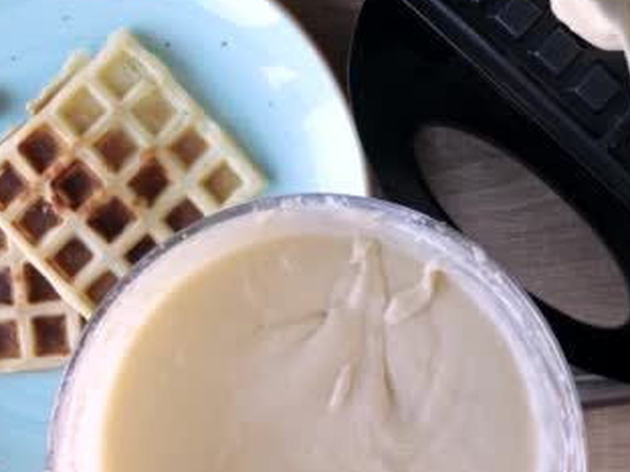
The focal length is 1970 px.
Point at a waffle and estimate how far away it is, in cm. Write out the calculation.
Location: (110, 172)
Opposite edges: (9, 234), (202, 111)
Apparent size = √((202 - 9)² + (234 - 111)²) = 229 px
Physical size ≈ 9.8 cm
Distance = focal length · physical size / apparent size = 1970 · 9.8 / 229 = 84.3 cm
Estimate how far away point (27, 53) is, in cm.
84.8
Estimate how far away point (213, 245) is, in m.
0.720
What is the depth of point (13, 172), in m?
0.836
